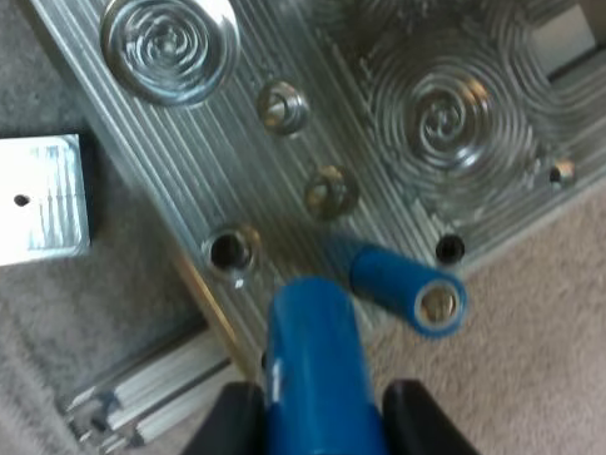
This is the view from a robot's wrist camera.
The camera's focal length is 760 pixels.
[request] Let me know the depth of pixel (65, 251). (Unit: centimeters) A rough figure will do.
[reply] 25 cm
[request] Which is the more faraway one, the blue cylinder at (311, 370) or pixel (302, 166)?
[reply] pixel (302, 166)
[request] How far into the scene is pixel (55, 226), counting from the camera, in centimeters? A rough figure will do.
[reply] 25 cm
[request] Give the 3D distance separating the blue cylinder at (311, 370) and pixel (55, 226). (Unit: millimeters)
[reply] 162 mm
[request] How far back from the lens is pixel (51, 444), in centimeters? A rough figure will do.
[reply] 28 cm
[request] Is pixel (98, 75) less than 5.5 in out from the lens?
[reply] no
